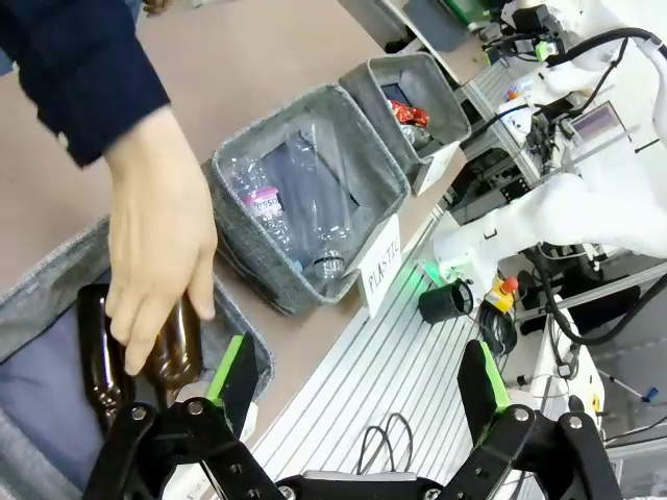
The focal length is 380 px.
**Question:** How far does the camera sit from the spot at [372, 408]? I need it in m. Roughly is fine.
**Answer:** ~0.68 meters

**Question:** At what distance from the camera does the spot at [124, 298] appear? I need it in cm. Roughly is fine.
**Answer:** ~25 centimeters

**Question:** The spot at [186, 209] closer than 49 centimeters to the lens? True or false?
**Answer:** True

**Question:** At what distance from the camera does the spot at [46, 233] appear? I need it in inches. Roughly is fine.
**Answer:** ~13 inches

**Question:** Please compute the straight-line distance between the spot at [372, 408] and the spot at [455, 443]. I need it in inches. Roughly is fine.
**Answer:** ~11 inches

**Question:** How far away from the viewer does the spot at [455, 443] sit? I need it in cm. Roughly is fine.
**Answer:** ~79 centimeters

